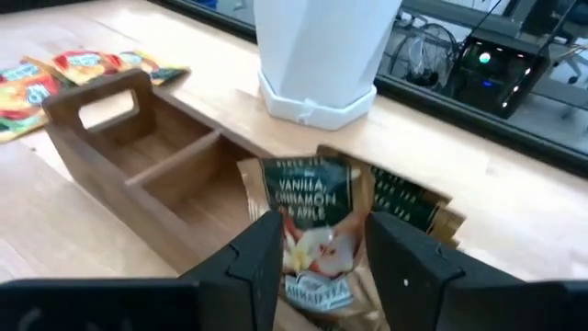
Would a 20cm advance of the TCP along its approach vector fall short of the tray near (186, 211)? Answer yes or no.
No

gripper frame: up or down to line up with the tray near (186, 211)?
Down

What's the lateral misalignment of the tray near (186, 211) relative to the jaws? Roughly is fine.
Left: 3in

